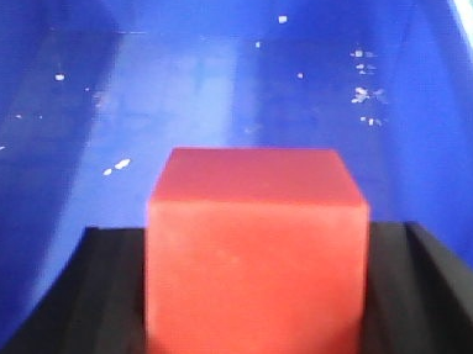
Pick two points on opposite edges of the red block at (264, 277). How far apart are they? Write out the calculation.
Actual size ≈ 3.5 cm
Edge pixels: (145, 277), (366, 277)
Size in pixels = 366 − 145 = 221 px
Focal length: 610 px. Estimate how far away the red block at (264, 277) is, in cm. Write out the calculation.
Distance from the camera = focal length × actual size ÷ size in pixels = 610 × 3.5 ÷ 221 = 9.7 cm
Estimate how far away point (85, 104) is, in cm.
52.2
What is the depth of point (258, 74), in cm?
56.3
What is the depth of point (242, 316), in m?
0.10
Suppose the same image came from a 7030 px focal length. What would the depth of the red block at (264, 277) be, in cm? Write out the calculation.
Distance from the camera = focal length × actual size ÷ size in pixels = 7030 × 3.5 ÷ 221 = 111.3 cm
